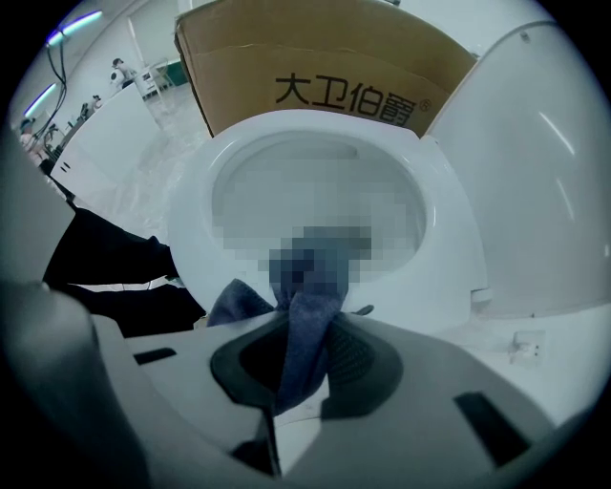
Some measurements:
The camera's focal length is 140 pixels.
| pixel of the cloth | (304, 320) |
